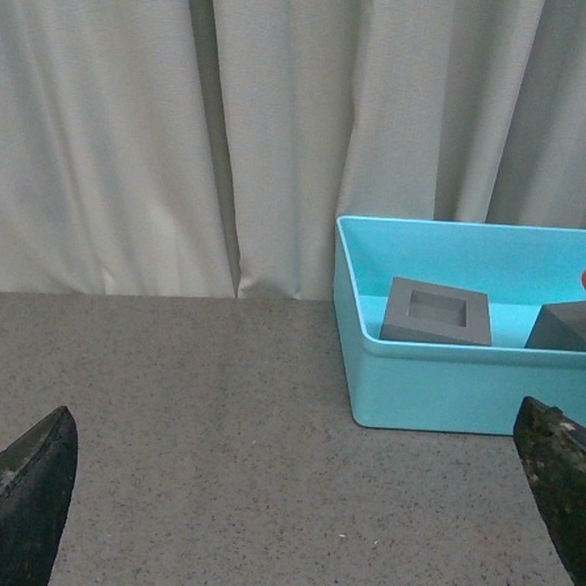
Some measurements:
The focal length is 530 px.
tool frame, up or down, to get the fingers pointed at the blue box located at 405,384 down
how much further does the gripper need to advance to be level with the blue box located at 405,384 26.5 cm
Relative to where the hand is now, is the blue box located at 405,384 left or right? right
